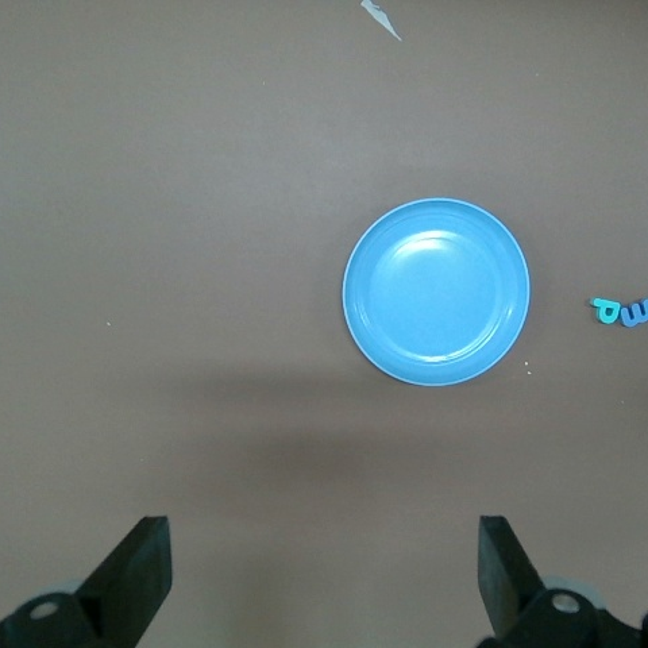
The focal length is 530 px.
Q1. How far is the blue plate at x=438, y=276 from the end effector fingertips?
A1. 0.426 meters

